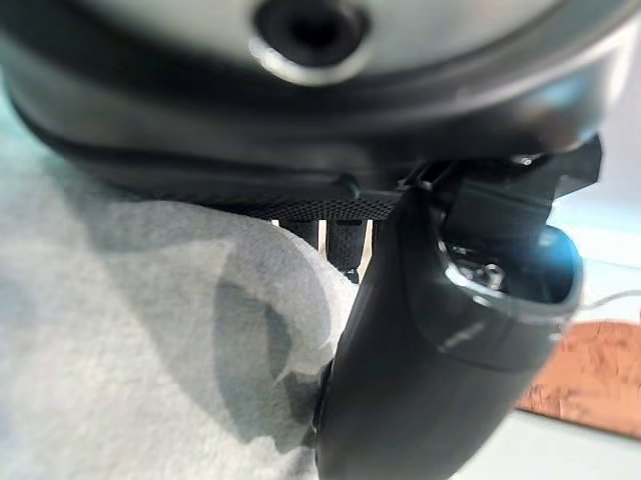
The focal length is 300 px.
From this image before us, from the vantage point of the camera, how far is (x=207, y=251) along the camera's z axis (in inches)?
3.36

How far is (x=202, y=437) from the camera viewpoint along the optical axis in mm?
77

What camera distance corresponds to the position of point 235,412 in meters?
0.083

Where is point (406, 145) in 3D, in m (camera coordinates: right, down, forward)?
(0.015, -0.022, 0.063)

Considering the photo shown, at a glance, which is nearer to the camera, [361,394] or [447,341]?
[447,341]

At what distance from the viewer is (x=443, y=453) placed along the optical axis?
88mm

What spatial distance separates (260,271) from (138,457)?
51 millimetres

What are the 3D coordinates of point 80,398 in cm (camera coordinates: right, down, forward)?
(-5.3, 3.1, 6.3)

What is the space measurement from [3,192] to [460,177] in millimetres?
96

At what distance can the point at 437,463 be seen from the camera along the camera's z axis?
9.1 cm

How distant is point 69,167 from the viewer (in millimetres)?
73

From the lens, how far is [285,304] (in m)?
0.091

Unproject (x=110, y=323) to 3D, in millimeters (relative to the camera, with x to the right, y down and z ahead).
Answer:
(-51, 16, 70)

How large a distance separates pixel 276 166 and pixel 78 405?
65 millimetres

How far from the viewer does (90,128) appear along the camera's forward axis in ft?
0.203

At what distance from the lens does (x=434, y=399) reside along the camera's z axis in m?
0.072

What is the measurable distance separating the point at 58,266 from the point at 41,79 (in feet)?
0.122

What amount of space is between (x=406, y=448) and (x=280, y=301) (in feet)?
0.181

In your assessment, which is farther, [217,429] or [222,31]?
[217,429]

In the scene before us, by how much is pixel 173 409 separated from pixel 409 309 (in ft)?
0.203
